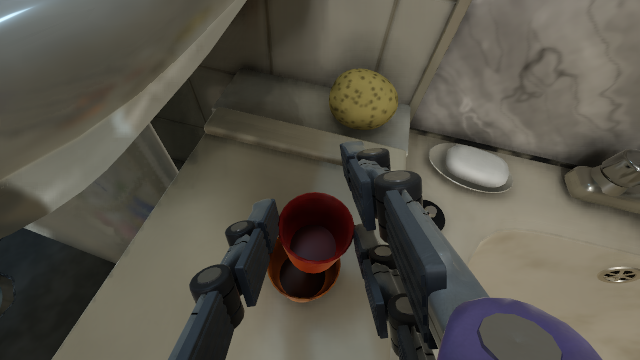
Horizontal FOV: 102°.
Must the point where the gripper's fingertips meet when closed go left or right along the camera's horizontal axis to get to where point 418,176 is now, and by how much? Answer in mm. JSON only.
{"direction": "right", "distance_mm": 35}

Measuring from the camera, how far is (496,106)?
1.173 feet

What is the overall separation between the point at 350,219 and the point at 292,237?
0.053m

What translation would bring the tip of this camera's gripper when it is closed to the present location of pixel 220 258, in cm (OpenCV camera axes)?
(-8.5, 4.7, 9.0)

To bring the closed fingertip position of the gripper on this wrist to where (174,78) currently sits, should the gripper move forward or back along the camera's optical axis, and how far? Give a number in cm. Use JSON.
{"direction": "forward", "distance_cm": 2.2}

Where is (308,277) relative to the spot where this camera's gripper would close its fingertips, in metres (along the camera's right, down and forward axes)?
(-0.006, 0.062, 0.086)

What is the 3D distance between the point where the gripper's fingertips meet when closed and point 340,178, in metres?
0.154

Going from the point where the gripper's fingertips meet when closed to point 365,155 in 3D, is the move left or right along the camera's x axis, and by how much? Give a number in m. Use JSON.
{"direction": "right", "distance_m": 0.024}

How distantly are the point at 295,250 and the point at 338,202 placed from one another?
5.1cm

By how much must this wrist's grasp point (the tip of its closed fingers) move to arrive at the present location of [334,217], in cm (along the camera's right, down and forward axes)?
(1.5, 0.3, 4.1)

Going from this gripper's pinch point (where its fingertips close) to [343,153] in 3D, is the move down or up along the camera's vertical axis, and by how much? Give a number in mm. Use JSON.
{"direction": "up", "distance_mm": 37}

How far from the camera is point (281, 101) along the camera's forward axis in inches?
14.49

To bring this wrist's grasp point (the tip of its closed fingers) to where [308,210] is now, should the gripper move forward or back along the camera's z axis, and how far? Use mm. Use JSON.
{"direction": "forward", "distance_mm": 43}

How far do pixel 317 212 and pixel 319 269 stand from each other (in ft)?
0.131

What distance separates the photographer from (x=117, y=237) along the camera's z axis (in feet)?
1.169

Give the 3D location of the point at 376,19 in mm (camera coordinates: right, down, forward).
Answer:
(66, -187, 306)

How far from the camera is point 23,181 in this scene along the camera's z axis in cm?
9.6

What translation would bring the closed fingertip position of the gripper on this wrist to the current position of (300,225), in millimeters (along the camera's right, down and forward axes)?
(-11, 11, 54)

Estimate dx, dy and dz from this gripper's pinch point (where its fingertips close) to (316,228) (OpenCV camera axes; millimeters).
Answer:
(2, 14, 57)

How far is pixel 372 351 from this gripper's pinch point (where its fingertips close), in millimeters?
135
